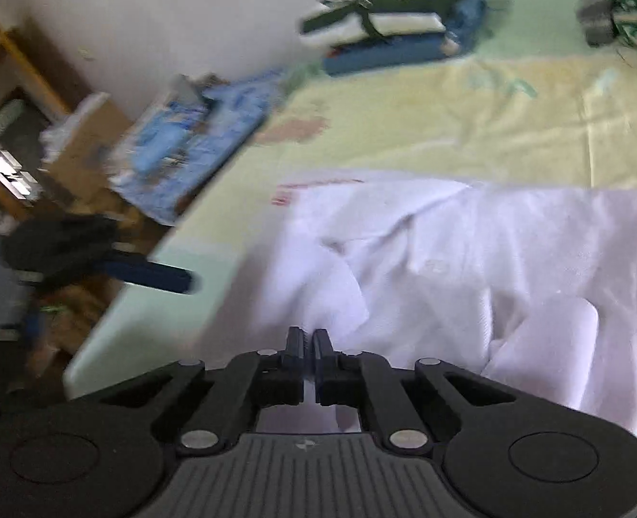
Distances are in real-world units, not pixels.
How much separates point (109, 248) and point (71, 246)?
0.087ft

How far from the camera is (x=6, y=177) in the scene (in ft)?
8.19

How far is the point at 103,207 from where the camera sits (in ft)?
3.82

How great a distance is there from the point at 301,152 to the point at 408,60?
193 millimetres

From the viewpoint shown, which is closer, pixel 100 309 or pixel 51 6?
pixel 51 6

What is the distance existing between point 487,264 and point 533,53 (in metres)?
0.32

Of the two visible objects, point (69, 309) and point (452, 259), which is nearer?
point (452, 259)

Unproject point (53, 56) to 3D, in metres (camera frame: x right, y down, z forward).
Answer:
(-1.634, -1.247, 1.468)

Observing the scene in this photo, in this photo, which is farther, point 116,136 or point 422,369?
point 116,136

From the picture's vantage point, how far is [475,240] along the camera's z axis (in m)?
0.17

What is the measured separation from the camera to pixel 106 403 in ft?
0.21

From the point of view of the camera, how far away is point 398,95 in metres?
0.37

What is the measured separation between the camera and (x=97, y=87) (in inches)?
61.68

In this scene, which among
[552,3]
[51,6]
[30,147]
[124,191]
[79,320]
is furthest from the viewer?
[30,147]

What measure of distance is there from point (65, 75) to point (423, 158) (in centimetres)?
242.4

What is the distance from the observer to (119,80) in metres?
1.37

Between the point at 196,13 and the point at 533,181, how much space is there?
0.99 metres

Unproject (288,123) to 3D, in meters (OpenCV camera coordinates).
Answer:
(-0.041, -0.188, 0.469)

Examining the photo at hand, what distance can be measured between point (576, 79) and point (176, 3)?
3.372 ft

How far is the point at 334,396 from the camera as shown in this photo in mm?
91

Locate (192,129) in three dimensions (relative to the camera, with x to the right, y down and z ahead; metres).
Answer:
(-0.301, -0.309, 0.778)

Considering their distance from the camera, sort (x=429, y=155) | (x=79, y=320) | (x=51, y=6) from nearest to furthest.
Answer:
(x=429, y=155)
(x=51, y=6)
(x=79, y=320)

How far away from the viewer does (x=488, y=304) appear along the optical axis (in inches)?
5.91
